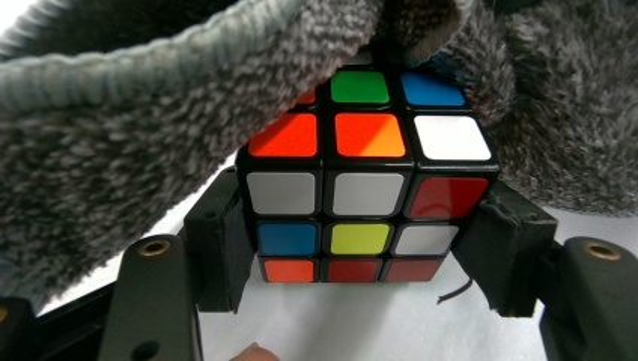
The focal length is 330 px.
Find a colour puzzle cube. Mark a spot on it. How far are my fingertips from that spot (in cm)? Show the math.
Where the fingertips would meet: at (348, 186), depth ≈ 11.2 cm
Colour puzzle cube: at (369, 172), depth ≈ 6.5 cm
Forward = object depth − fingertip depth = 6.5 − 11.2 = -4.7 cm
Right of the fingertips ≈ 0.0 cm
Down from the fingertips ≈ -0.4 cm
Straight-line distance = √(forward² + right² + down²) = √((-4.7)² + 0.0² + (-0.4)²) = 4.7 cm
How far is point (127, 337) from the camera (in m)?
0.046
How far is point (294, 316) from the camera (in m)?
0.108
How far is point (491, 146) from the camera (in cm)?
6.7
